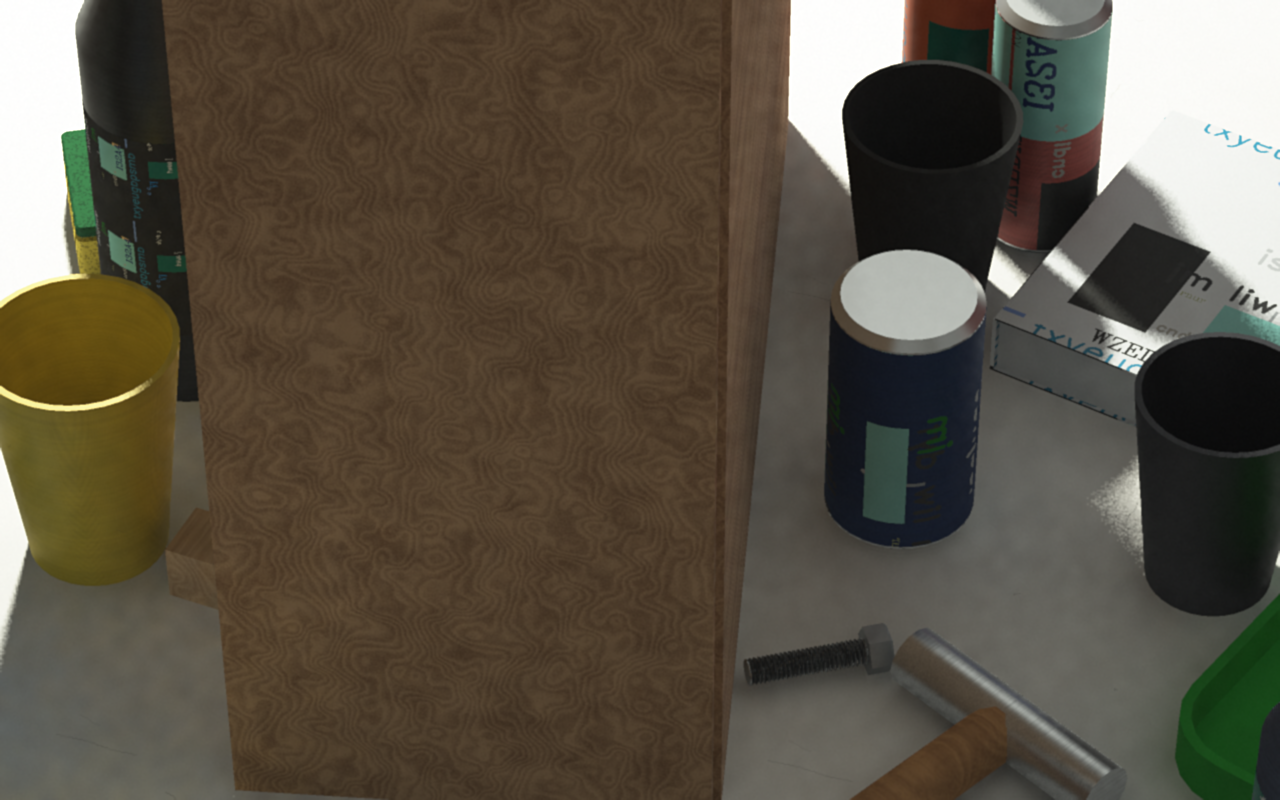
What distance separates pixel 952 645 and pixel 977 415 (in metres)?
0.109

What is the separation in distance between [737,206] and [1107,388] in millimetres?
370

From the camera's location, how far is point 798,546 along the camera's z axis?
1.974m

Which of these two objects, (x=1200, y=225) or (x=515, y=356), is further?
(x=1200, y=225)

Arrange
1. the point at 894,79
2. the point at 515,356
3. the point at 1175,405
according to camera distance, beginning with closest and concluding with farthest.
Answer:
the point at 515,356, the point at 1175,405, the point at 894,79

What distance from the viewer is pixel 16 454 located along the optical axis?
1.906m

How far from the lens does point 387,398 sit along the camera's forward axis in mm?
1713

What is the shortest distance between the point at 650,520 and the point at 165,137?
1.076ft

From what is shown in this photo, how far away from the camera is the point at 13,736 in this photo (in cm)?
189.2

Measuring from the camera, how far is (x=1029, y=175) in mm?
2085

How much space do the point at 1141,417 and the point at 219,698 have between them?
405 millimetres

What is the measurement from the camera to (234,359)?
170.6 centimetres

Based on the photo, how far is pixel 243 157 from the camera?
1.639m

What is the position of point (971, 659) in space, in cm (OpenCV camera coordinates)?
(13.9, 10.9, 189.0)

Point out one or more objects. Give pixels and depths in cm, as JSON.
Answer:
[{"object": "cup", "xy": [1210, 470], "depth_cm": 187.1}]

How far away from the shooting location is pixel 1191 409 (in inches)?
76.33

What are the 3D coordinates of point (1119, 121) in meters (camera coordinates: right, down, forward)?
(0.233, -0.135, 2.192)

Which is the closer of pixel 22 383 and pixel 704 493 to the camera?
pixel 704 493
